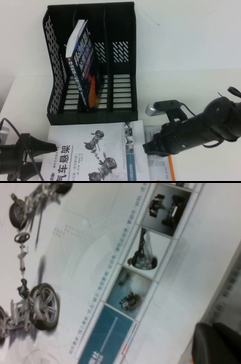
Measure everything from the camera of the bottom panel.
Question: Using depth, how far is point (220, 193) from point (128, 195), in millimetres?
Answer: 58 millimetres.

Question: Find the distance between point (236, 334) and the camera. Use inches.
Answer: 4.0 inches.

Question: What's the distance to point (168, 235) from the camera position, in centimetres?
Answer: 14.2 centimetres.

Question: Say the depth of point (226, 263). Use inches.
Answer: 5.0 inches.

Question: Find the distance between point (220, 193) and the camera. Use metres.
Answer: 0.130 metres.

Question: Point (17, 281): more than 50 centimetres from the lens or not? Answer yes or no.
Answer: No.

